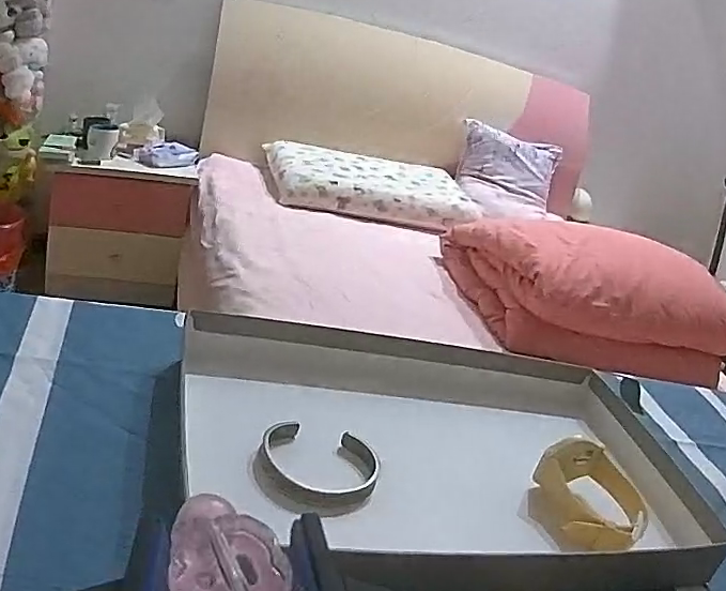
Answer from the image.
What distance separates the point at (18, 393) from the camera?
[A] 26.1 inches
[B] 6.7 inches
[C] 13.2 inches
[C] 13.2 inches
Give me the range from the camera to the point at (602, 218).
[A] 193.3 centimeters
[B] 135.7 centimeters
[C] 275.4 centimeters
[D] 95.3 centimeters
[C] 275.4 centimeters
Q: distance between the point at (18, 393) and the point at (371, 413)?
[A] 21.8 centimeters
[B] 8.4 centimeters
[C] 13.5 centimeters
[A] 21.8 centimeters
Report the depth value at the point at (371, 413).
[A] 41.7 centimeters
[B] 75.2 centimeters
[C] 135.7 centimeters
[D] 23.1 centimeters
[A] 41.7 centimeters
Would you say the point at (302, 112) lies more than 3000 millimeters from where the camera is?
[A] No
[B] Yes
[A] No
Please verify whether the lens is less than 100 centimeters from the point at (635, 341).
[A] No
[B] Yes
[A] No
